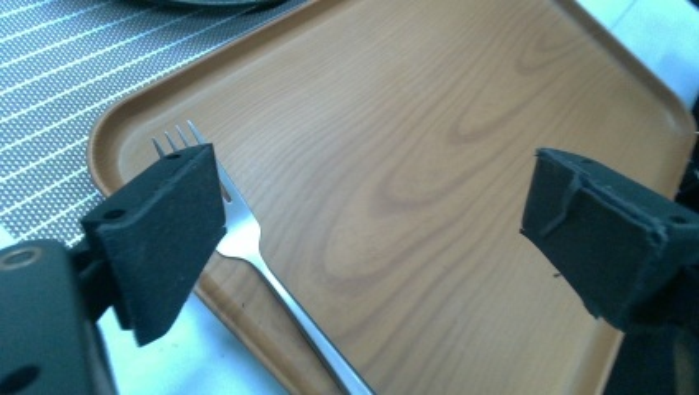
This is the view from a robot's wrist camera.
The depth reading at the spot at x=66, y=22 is seven inches.
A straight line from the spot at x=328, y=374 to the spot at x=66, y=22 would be eight inches long.
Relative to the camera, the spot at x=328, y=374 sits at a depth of six inches.
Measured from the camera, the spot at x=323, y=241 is seven inches away.
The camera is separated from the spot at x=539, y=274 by eight inches.
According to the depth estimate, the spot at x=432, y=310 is seven inches from the camera.
